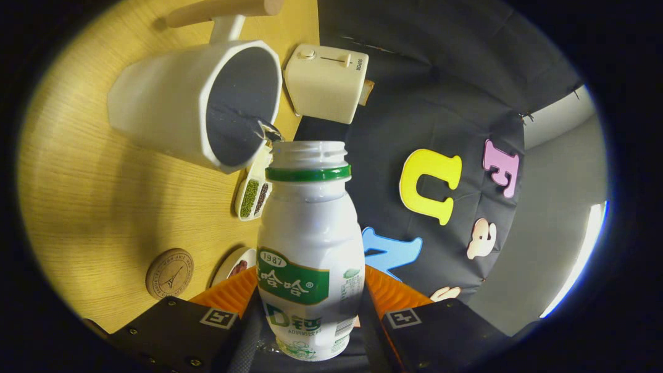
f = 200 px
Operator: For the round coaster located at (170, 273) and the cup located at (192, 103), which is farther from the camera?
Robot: Probably the round coaster.
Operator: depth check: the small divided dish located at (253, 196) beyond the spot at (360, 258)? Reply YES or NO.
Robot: YES
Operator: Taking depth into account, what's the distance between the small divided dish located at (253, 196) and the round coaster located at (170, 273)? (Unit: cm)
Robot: I get 27.4 cm.
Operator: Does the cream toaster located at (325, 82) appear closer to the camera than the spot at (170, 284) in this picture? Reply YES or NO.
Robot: NO
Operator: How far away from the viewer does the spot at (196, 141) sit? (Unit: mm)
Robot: Maybe 71 mm.
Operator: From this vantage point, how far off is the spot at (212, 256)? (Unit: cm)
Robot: That's 32.8 cm.
